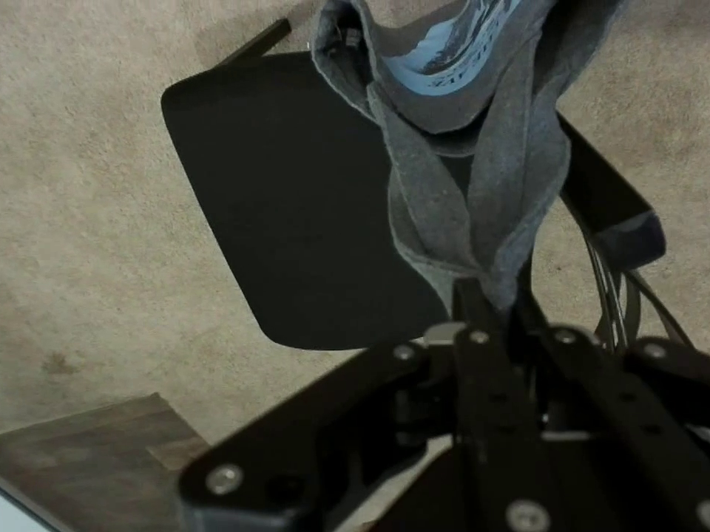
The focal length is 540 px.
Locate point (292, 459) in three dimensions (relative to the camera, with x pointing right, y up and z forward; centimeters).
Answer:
(-1.0, -3.2, 9.0)

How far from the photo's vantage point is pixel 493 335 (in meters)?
0.127

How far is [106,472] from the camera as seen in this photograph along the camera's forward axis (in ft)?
7.888

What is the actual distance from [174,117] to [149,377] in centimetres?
139.1

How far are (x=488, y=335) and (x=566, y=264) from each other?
1.209m

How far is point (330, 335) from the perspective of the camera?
2.915 feet

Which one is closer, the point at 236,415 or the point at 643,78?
the point at 643,78

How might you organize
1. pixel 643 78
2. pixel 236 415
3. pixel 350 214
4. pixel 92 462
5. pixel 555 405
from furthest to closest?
pixel 92 462 > pixel 236 415 > pixel 643 78 > pixel 350 214 > pixel 555 405

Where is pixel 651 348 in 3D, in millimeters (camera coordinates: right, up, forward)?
(66, -18, 116)

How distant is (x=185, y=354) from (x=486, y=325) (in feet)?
5.765

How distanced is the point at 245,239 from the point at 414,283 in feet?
0.833

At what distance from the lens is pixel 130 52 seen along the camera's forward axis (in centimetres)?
120.1

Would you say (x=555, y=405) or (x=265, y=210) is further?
(x=265, y=210)

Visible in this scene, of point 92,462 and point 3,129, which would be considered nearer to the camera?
point 3,129

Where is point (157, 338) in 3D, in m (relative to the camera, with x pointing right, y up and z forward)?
(-0.616, -0.229, 1.760)

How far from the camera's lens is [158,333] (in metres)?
1.745

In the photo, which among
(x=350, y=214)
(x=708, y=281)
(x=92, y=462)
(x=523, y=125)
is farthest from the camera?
(x=92, y=462)

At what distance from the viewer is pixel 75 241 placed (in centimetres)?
158.5

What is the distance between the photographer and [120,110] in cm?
129.4

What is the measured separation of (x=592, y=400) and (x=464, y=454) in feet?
0.086

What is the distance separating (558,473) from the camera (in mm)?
85

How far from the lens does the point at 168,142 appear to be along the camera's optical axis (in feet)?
4.307

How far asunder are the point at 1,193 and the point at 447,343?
172.6cm
